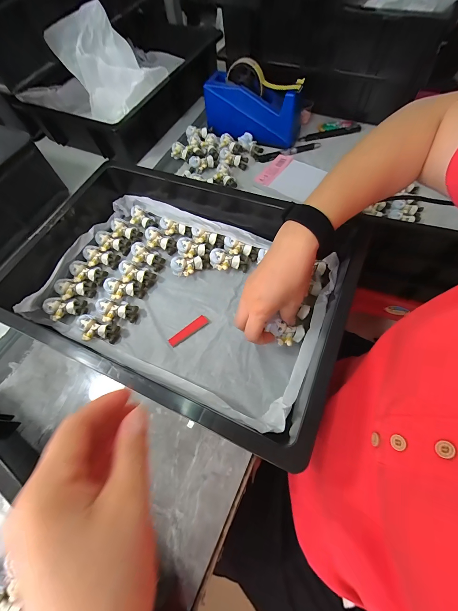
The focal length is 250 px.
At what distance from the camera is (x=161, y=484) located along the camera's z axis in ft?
0.962

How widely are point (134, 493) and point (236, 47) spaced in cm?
74.3

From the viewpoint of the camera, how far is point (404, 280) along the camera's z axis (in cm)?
58.8

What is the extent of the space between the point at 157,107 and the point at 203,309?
0.493 m

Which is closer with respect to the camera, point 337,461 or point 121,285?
point 337,461

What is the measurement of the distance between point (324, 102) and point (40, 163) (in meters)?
0.565

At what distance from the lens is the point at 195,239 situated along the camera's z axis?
438 millimetres

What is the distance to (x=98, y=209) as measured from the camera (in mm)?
485

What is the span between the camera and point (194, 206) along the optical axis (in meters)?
0.457

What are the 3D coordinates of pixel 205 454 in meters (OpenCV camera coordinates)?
(-0.028, 0.180, 0.307)

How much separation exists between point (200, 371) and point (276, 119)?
490mm

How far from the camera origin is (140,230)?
1.580 feet

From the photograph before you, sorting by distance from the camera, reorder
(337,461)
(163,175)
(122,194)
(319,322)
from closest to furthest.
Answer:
(337,461), (319,322), (163,175), (122,194)

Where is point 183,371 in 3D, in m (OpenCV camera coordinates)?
(-0.062, 0.091, 0.348)

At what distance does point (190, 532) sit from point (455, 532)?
0.244m

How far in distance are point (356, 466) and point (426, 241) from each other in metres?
0.437

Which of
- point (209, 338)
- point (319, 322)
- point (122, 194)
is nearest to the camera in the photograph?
point (319, 322)

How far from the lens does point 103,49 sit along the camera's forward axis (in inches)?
19.61

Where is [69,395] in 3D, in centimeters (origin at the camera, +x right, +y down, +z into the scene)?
(-22.0, 12.5, 35.1)

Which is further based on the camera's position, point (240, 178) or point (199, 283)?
point (240, 178)

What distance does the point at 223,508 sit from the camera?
11.07 inches

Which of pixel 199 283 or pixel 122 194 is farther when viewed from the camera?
pixel 122 194

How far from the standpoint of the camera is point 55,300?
39.1cm
